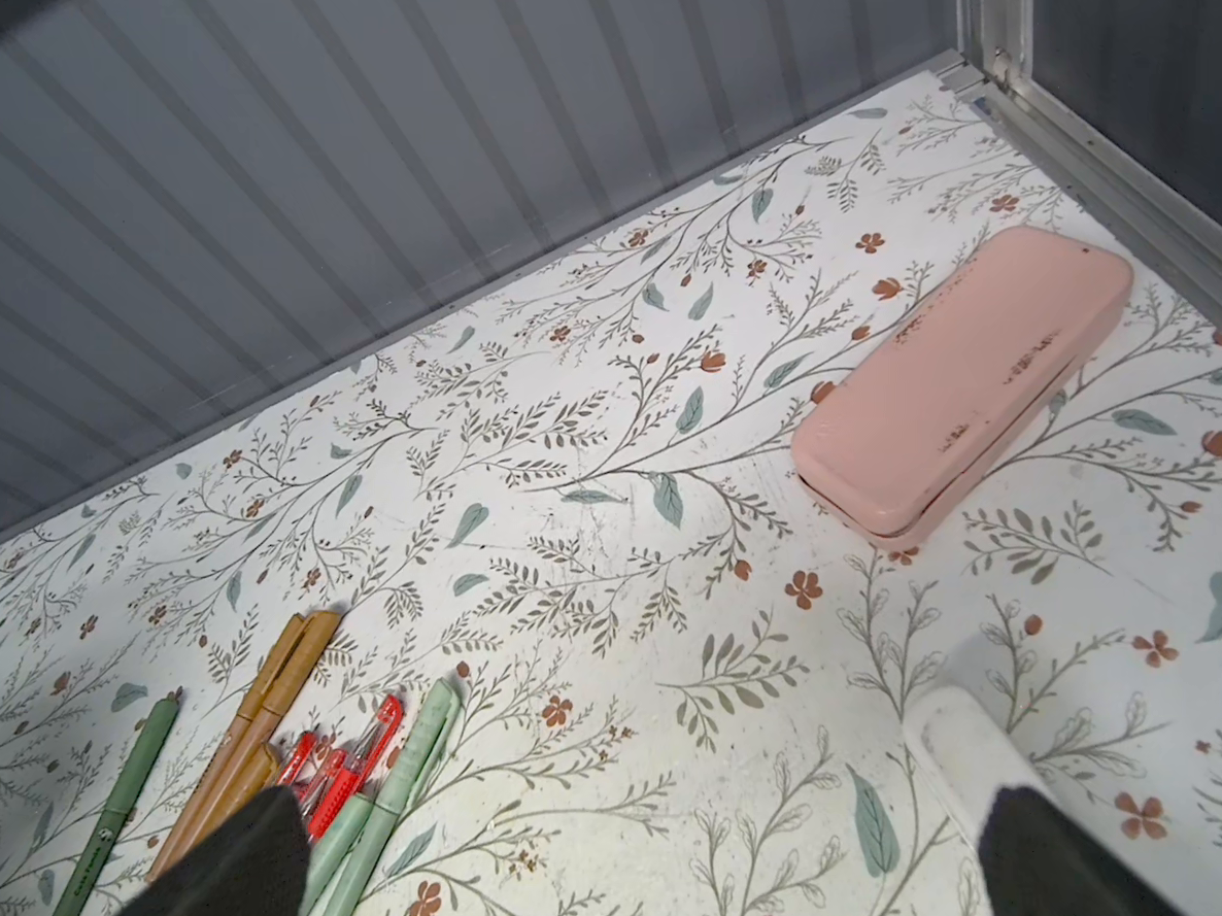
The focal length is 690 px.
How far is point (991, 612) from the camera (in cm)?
27.8
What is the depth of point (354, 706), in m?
0.377
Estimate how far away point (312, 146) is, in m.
0.491
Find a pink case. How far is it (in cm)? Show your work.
Pixel: (965, 382)
Edge pixels: (833, 508), (1084, 242)
Apparent size = sqrt((1084 - 833)^2 + (508 - 242)^2) = 366 px
Actual size ≈ 16.6 cm
Distance from the camera = focal length * actual size / apparent size = 690 * 16.6 / 366 = 31.3 cm
